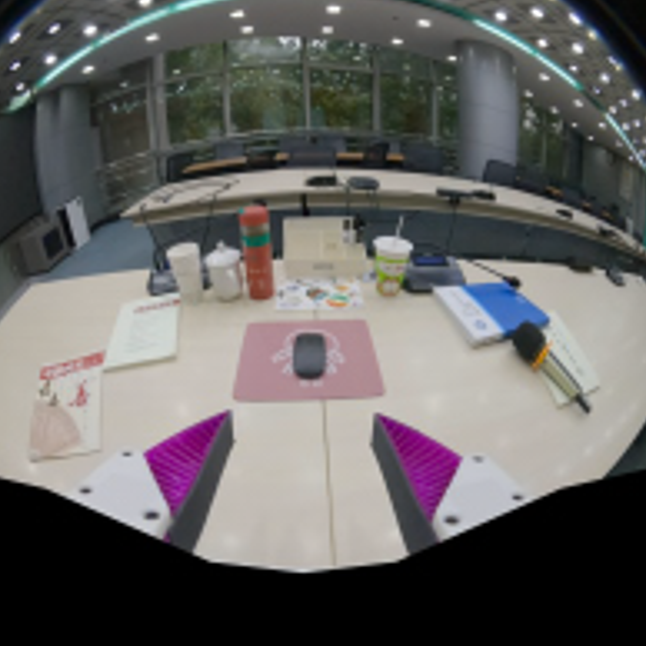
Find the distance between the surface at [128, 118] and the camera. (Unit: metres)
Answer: Estimated at 3.243 m.
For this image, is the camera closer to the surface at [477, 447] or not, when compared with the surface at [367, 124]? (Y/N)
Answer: Y.
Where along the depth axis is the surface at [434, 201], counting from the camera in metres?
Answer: Close to 1.715 m.
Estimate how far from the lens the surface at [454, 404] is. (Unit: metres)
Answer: The camera is 0.462 m from the surface at [454, 404].
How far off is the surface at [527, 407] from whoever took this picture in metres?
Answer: It's about 0.436 m away.
